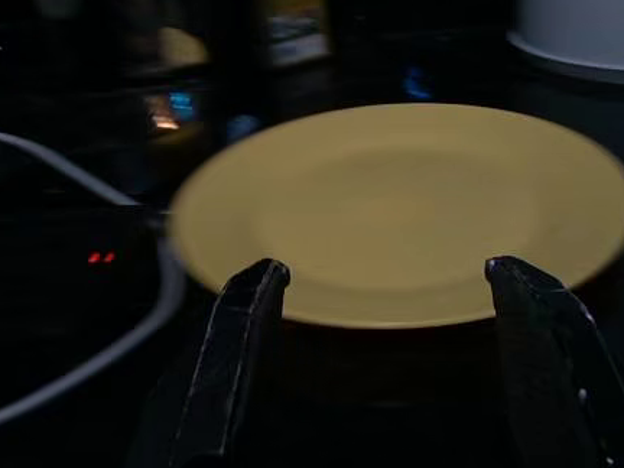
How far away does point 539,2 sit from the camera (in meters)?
0.433

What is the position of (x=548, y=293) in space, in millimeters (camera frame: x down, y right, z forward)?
(9, 35, 86)

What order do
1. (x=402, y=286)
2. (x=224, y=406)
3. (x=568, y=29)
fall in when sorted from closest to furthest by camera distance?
(x=224, y=406) → (x=402, y=286) → (x=568, y=29)

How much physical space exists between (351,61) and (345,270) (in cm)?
33.5

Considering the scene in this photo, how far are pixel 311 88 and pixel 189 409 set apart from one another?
16.58 inches

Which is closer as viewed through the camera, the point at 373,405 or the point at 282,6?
the point at 373,405

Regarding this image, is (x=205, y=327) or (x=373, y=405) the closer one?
(x=205, y=327)

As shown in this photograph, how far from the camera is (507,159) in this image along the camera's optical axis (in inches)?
11.44

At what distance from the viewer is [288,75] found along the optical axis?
0.502m

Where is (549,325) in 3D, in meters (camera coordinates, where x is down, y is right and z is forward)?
(0.013, 0.033, 0.080)

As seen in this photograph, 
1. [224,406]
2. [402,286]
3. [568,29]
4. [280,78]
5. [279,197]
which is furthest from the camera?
[280,78]

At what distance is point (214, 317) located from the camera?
3.35 inches

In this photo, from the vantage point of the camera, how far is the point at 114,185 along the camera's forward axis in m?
0.317

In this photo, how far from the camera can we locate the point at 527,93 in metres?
0.405

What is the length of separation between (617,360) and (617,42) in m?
0.396

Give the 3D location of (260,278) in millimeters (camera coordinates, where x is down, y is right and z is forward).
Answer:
(7, -8, 96)

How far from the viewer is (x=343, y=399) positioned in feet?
0.603

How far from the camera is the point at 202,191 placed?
0.275 m

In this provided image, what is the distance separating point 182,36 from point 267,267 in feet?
1.178

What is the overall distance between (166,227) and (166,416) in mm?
206

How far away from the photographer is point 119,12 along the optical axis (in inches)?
15.86

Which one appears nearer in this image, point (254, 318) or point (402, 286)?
point (254, 318)

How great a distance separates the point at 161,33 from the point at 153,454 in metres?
0.392
